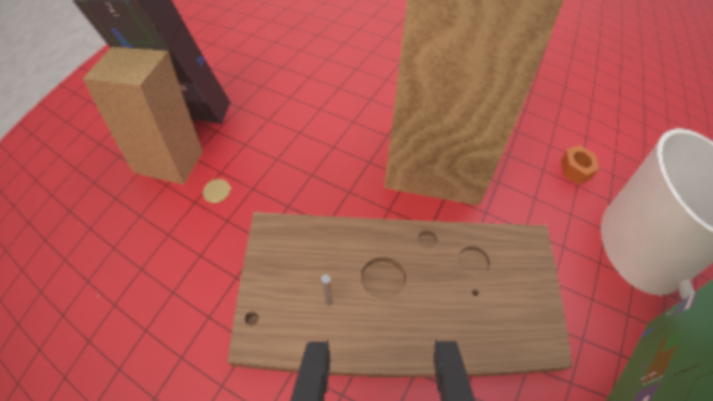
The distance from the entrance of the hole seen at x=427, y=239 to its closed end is 5 mm.
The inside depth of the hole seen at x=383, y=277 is 7 mm.
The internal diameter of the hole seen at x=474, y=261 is 20 mm.
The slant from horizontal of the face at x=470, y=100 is 90°.
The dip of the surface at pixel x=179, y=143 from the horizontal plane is 90°.
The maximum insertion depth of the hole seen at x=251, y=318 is 8 mm.
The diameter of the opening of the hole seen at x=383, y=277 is 26 mm.
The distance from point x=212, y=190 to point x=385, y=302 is 140 mm.
